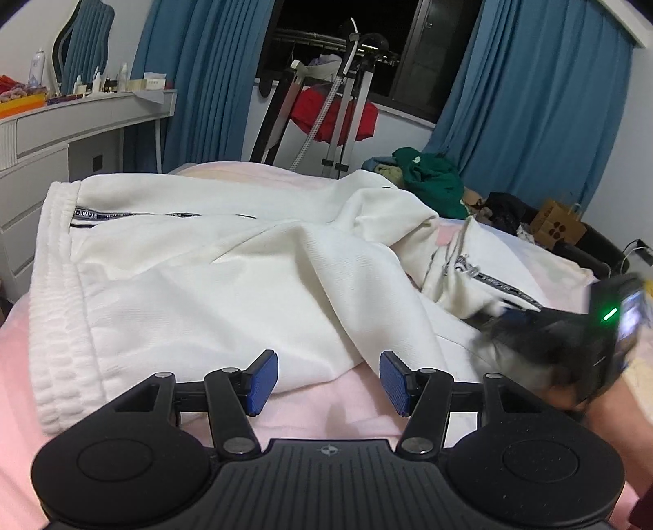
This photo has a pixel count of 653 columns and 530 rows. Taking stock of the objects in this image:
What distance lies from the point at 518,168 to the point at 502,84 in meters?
0.57

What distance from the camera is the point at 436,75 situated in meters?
1.52

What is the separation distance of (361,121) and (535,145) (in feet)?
3.96

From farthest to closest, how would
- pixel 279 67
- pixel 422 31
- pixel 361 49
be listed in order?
pixel 279 67 > pixel 422 31 > pixel 361 49

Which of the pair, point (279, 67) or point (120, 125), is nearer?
point (120, 125)

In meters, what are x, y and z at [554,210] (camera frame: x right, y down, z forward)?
(1.411, -0.453, 1.509)

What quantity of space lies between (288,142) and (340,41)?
32.96 inches

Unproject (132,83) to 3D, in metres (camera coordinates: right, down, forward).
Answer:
(-1.091, -1.096, 1.134)

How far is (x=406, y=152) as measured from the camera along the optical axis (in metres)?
1.44

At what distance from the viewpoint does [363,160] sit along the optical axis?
1719mm

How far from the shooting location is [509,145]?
1.55 meters

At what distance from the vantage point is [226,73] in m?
1.40

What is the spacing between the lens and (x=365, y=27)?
4.670ft

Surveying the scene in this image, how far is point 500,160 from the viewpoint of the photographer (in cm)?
161.4

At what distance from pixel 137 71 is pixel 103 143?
528 millimetres

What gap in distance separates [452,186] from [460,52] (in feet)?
3.28

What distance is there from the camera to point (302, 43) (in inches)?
61.93

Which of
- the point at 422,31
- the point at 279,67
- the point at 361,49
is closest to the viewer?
the point at 361,49

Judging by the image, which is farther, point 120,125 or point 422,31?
point 422,31

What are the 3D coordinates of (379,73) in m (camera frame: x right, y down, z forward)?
(0.306, -1.322, 1.576)

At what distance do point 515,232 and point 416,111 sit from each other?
3.036 ft

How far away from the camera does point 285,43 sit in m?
1.55
